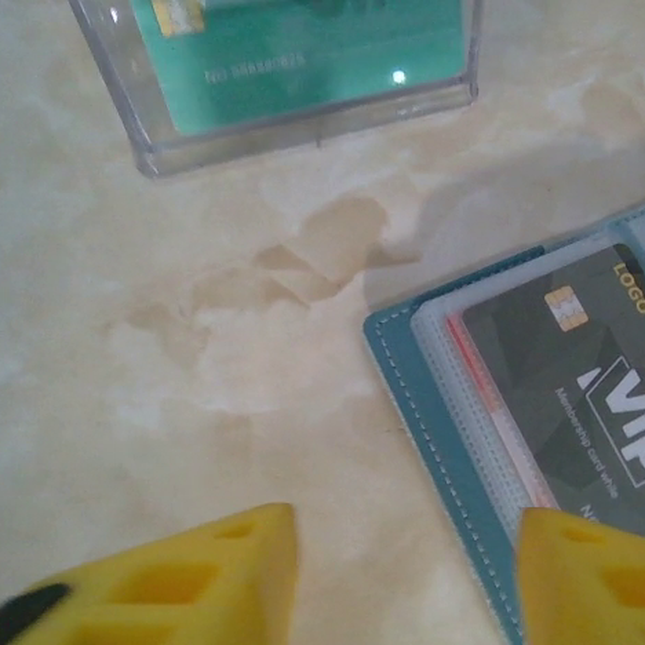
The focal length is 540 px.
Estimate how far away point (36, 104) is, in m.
0.158
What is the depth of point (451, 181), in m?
0.167
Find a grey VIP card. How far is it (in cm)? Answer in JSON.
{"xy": [640, 451], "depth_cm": 13.5}
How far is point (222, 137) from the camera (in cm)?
15.6
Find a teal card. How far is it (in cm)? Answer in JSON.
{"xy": [233, 61], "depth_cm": 14.3}
